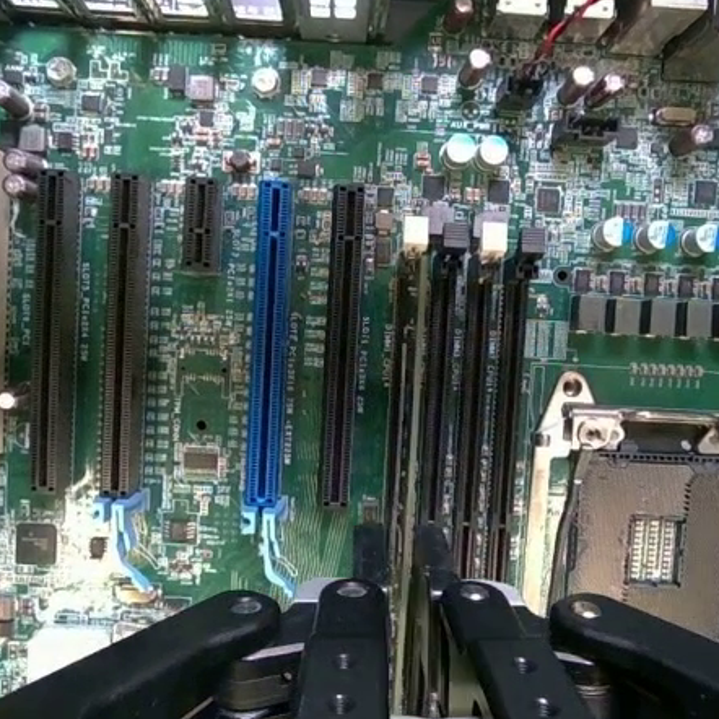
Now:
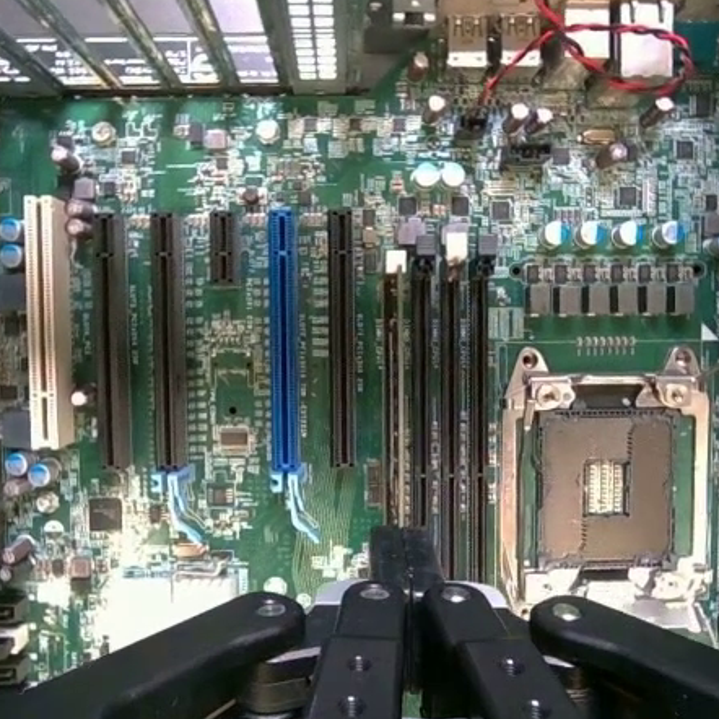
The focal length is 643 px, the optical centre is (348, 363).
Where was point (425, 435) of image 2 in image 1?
[437, 471]
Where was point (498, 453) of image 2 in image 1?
[525, 498]
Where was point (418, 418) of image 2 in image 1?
[430, 450]
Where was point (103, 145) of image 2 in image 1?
[60, 86]
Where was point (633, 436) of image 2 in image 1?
[692, 489]
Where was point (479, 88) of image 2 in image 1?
[531, 47]
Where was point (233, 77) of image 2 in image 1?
[227, 11]
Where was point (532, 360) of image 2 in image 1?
[575, 387]
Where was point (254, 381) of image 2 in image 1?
[230, 391]
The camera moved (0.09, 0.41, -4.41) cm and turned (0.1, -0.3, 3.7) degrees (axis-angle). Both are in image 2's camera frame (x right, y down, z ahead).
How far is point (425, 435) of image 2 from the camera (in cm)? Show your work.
Match in image 1: (437, 471)
Lens distortion: small
With the camera's turn undone = (437, 471) rotated by (-0.1, 0.3, -3.7) degrees = (447, 466)
Disparity in y = 466 − 435 = 31 px
Pixels from centre = 466 − 363 = 103 px
Depth = (focal length × move down − pixels from centre × move ahead) / disparity = (643 × 0.41 − 103 × (-4.41)) / 31 = (263.63 − (-454.23)) / 31 = 717.86 / 31 = 23.2 cm
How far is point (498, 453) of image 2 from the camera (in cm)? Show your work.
Match in image 1: (525, 498)
Lens distortion: small
With the camera's turn undone = (525, 498) rotated by (-0.1, 0.3, -3.7) degrees = (537, 488)
Disparity in x = 537 − 498 = 39 px
Pixels from centre = 537 − 348 = 189 px
Depth = (focal length × move right − pixels from centre × move ahead) / disparity = (643 × 0.09 − 189 × (-4.41)) / 39 = (57.87 − (-833.49)) / 39 = 891.36 / 39 = 22.9 cm
